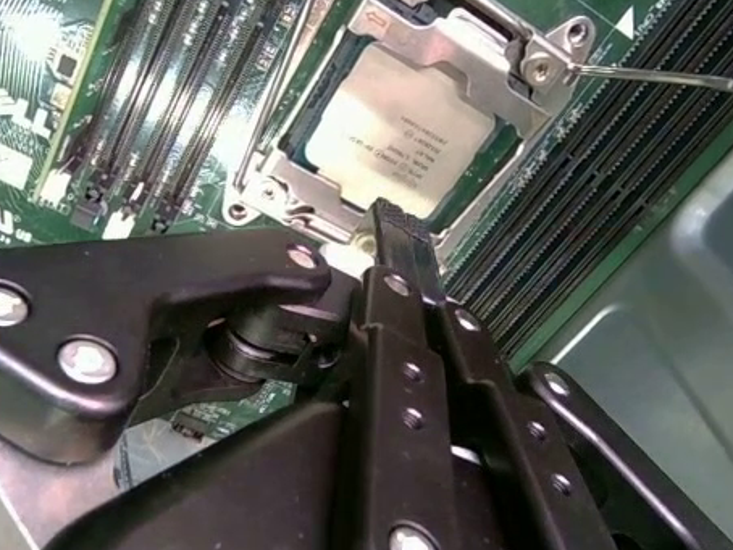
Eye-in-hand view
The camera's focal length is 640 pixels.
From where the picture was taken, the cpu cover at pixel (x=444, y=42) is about 16 centimeters away.
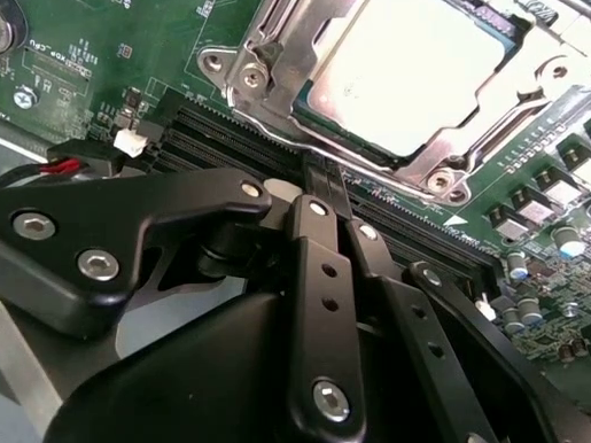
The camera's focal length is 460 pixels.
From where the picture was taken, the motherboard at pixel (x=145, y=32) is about 13 centimeters away.
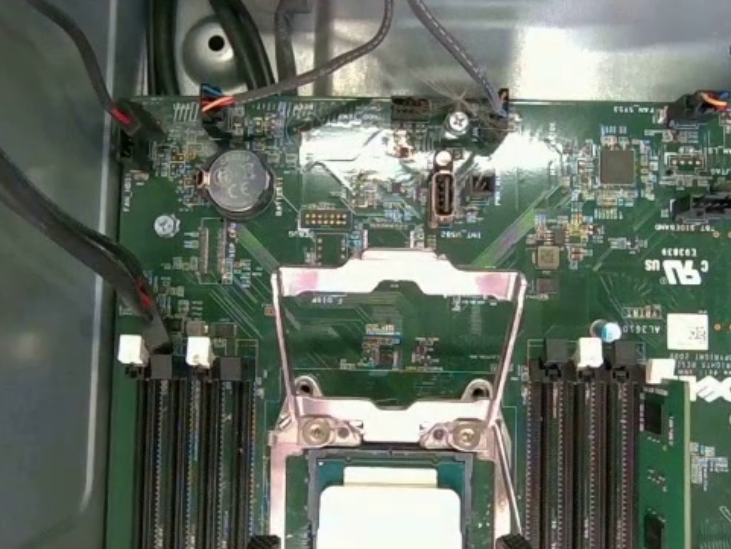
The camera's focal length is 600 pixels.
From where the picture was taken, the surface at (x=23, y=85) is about 15 centimeters away.
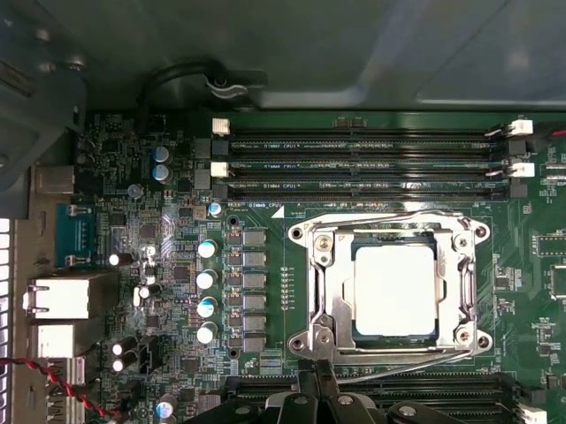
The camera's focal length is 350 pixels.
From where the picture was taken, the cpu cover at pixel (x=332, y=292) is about 17 centimeters away.
